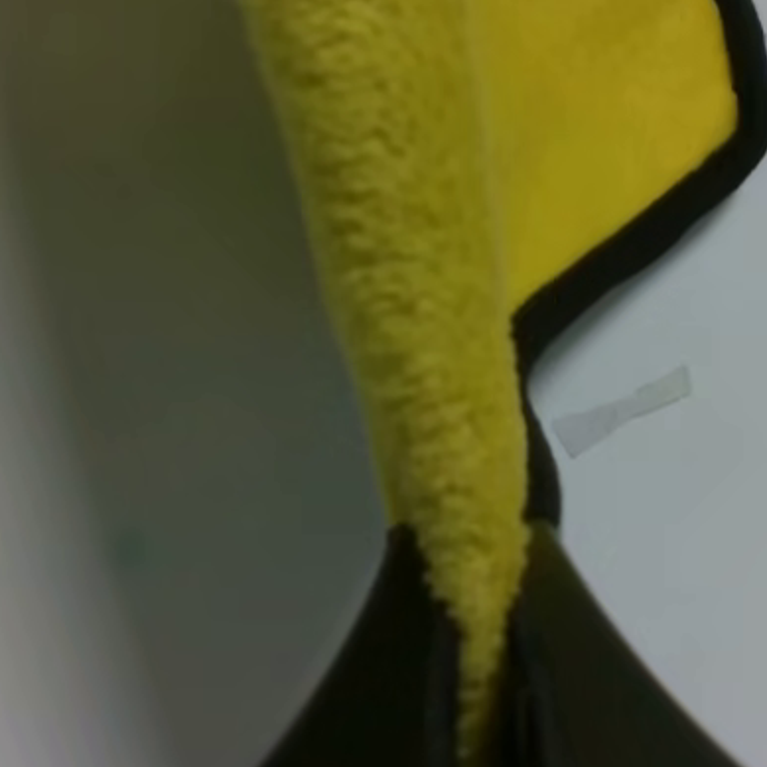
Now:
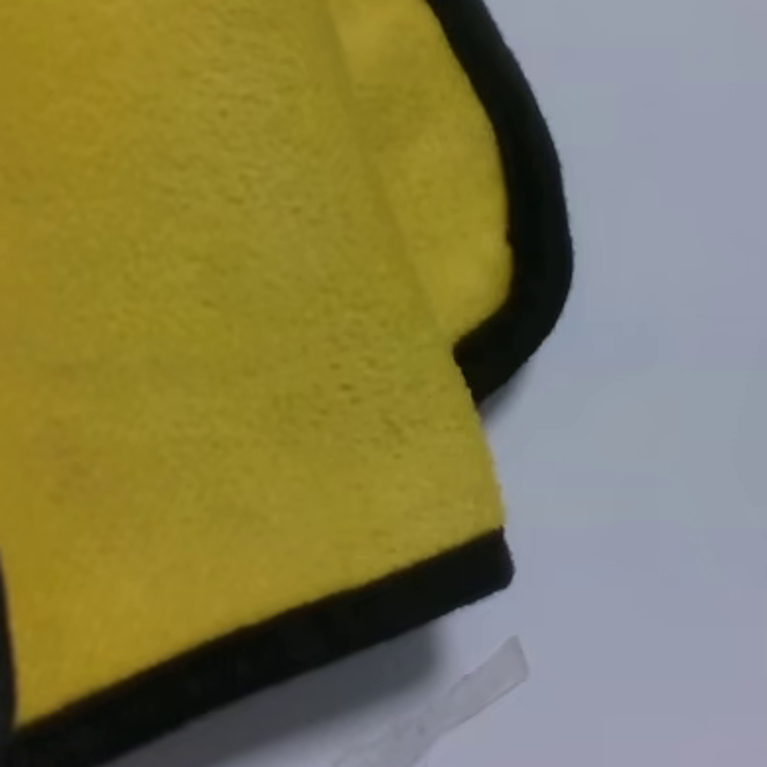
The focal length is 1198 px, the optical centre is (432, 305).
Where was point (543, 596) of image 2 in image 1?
[706, 345]
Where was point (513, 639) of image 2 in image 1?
[684, 367]
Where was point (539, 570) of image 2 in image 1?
[705, 327]
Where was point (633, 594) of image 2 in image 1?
out of view
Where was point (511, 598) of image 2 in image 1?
[684, 342]
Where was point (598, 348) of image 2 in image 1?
[765, 182]
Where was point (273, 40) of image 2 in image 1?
out of view
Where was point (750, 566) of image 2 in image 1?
out of view
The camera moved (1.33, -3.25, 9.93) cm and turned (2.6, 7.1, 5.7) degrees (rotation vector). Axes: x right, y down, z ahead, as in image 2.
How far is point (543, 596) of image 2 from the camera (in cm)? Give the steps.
Match in image 1: (706, 345)
Lens distortion: small
Corrected for the turn = (706, 345) rotated by (-2.6, -7.1, -5.7) degrees = (559, 379)
Parallax in y = 379 − 596 = -217 px
Pixels from centre = 379 − 305 = 74 px
Depth = (focal length × move down − pixels from centre × move ahead) / parallax = (1198 × (-3.25) − 74 × 9.93) / (-217) = (-3893.5 − 734.82) / (-217) = -4628.32 / (-217) = 21.3 cm
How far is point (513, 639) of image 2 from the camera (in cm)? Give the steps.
Match in image 1: (684, 367)
Lens distortion: small
Corrected for the turn = (684, 367) rotated by (-2.6, -7.1, -5.7) degrees = (540, 402)
Parallax in y = 402 − 639 = -237 px
Pixels from centre = 402 − 305 = 97 px
Depth = (focal length × move down − pixels from centre × move ahead) / parallax = (1198 × (-3.25) − 97 × 9.93) / (-237) = (-3893.5 − 963.21) / (-237) = -4856.71 / (-237) = 20.5 cm
